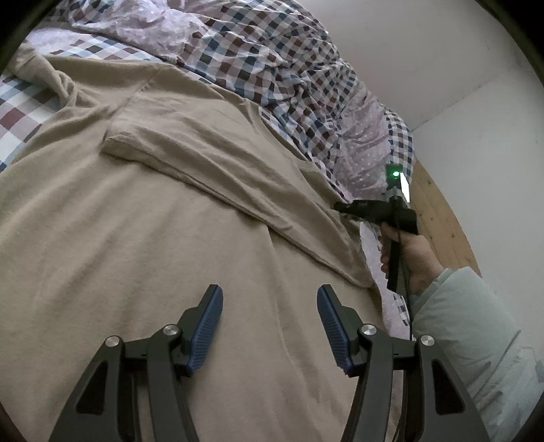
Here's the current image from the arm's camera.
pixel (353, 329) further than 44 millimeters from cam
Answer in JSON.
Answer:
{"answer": true}
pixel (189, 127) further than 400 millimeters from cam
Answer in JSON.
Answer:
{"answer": false}
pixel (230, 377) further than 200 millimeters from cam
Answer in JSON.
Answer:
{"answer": false}
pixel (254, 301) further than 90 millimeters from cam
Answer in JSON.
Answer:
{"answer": true}
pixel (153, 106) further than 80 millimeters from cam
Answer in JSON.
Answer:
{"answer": true}
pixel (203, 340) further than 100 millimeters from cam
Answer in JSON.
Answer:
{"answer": false}
